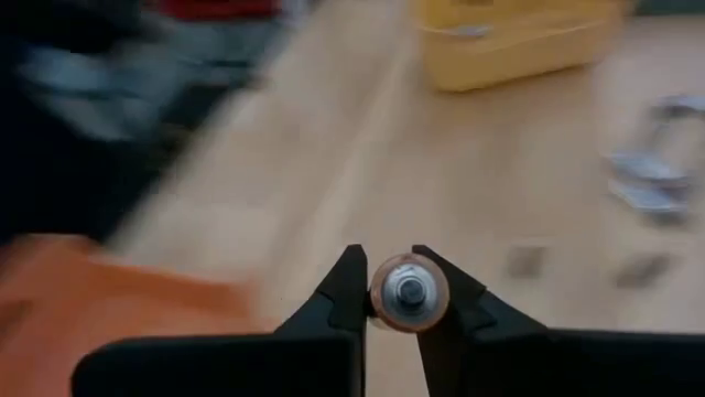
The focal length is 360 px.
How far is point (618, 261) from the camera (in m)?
0.24
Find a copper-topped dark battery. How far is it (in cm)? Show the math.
Position in the image: (410, 297)
Edge pixels: (371, 283), (448, 302)
Size in pixels = √((448 − 371)² + (302 − 283)²) = 79 px
Real size ≈ 1.5 cm
Depth = focal length × real size / size in pixels = 360 × 1.5 / 79 = 6.8 cm
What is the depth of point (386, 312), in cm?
6.8
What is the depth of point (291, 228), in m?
0.32
